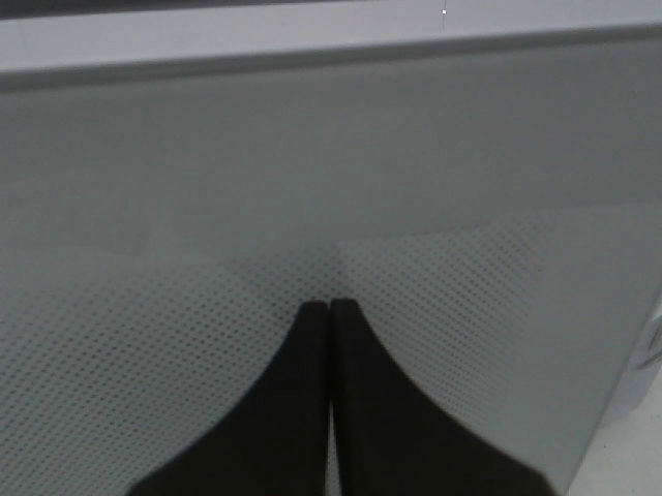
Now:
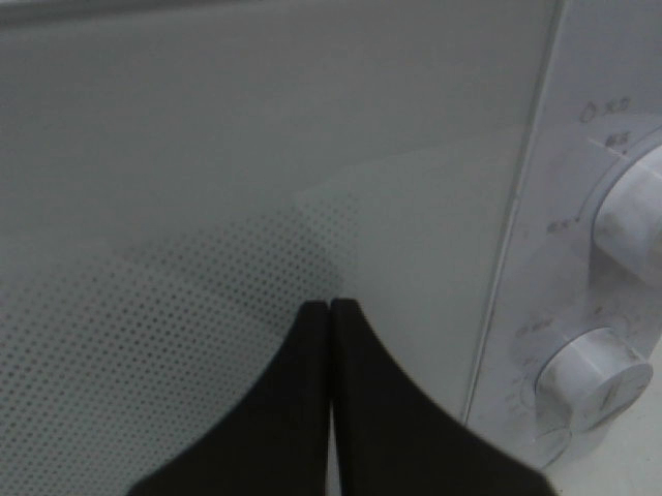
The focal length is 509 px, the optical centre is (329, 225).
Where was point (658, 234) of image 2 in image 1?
out of view
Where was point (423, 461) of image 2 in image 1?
on the gripper
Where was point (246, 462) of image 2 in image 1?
on the gripper
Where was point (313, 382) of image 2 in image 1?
on the gripper
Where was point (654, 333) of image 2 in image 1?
out of view
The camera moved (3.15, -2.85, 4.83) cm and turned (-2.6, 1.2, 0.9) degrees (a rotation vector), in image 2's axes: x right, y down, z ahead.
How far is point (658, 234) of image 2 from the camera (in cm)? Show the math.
Same point in image 1: out of view, so can't triangulate
Depth: about 14.7 cm
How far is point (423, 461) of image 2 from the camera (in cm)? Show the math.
Same point in image 1: it moves with the camera, so can't triangulate
Depth: about 6.1 cm
